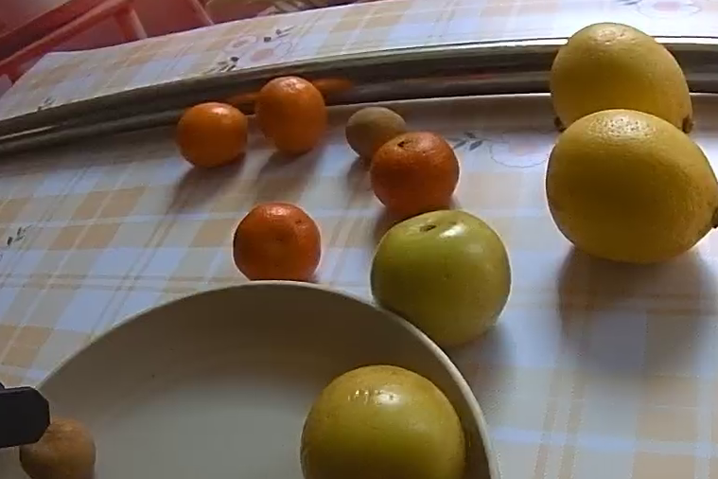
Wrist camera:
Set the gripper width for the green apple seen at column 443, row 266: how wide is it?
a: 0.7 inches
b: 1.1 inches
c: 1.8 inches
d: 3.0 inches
c
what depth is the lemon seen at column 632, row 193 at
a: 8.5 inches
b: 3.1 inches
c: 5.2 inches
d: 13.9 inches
a
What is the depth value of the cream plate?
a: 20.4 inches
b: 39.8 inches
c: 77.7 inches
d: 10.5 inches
d
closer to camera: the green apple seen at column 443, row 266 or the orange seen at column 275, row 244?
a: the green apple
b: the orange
a
